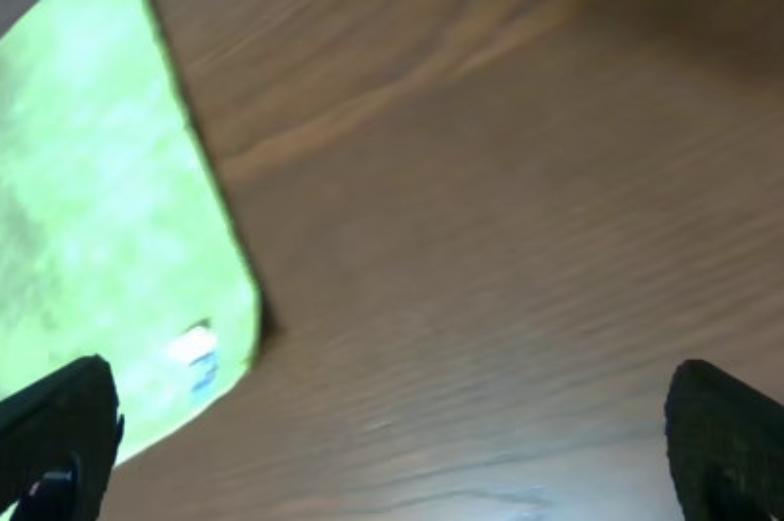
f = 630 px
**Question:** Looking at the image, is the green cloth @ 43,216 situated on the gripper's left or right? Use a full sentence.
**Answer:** Horizontally, the green cloth @ 43,216 is offset from the gripper to the left.

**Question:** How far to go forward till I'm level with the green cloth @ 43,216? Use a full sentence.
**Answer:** The remaining forward travel before the fingers are even with the green cloth @ 43,216 is 11.2 in.

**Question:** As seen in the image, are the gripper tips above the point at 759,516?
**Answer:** Yes.

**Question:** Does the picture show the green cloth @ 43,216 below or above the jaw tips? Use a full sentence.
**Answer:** The green cloth @ 43,216 appears above the jaw tips in the picture.

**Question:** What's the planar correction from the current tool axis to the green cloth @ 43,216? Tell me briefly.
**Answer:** Shift 8.7 in left and 4.7 in down.

